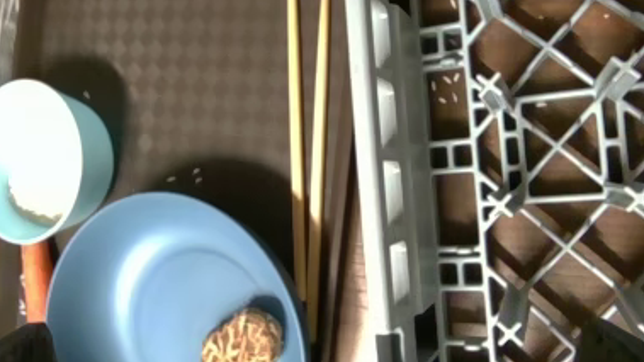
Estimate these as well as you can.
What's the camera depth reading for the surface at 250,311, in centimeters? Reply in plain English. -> Looks like 36.2 cm.
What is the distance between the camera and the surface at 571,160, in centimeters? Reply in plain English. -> It's 29.2 cm away.
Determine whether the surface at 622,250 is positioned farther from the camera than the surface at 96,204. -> No
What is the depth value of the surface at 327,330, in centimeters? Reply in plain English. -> The depth is 35.9 cm.
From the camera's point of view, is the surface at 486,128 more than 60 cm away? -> No
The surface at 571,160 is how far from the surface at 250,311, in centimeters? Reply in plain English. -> ~21.5 cm
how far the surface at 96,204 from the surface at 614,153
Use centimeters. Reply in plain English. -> I get 34.5 cm.
